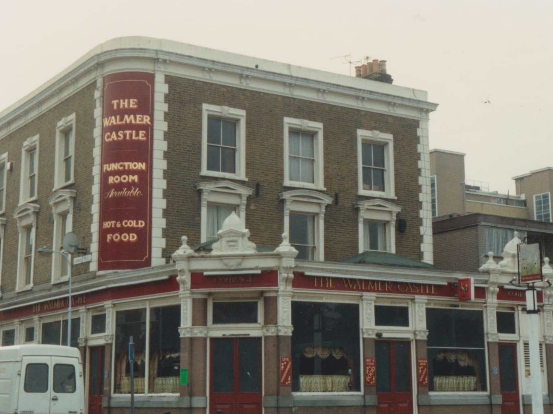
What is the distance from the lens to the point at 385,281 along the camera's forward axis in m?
28.2

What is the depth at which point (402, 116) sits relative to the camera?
35.7 meters

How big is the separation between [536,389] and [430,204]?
14554 mm

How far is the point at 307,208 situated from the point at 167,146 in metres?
5.92

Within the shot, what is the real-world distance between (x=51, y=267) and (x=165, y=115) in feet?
26.5

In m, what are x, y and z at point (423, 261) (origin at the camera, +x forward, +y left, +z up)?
(34.98, -5.84, -2.17)

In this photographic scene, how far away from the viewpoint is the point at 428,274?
28.9 meters

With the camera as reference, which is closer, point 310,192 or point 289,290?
point 289,290

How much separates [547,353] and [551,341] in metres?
0.47

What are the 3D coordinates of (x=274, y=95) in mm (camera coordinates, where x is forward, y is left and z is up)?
(32986, 61, 4194)

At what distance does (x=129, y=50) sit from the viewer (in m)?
30.4

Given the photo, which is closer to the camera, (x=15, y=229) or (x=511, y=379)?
(x=511, y=379)

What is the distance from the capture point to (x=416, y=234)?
35.3 metres

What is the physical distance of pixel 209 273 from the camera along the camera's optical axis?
25870 mm

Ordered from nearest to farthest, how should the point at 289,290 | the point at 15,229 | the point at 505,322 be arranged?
the point at 289,290
the point at 505,322
the point at 15,229

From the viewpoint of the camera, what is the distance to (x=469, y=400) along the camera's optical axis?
29.2 meters

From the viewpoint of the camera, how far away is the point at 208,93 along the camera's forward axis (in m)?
31.5

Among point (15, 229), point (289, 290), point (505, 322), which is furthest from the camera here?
point (15, 229)

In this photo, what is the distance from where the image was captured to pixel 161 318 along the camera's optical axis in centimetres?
2730

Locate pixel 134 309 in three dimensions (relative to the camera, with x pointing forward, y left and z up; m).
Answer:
(28.49, 4.62, -3.35)

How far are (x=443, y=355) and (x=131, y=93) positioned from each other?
1389 cm

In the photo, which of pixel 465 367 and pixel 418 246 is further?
pixel 418 246

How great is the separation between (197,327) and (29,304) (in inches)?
451
